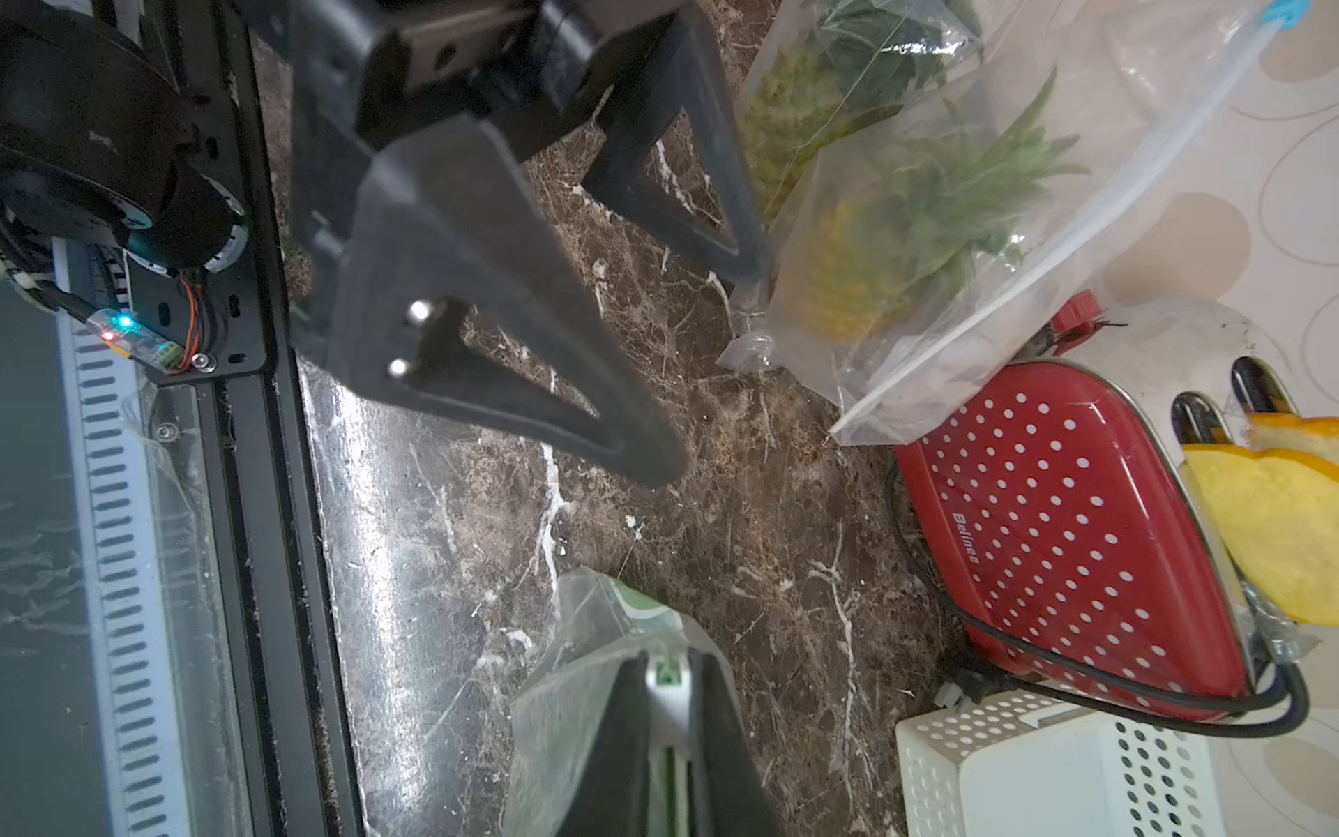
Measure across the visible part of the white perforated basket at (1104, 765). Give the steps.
Actual span ~ 26.5 cm
Edges: (901, 764), (1210, 764)
Apparent span = 1210 - 901 = 309 px
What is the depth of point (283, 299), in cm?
34.5
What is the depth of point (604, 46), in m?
0.112
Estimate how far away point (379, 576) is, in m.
0.339
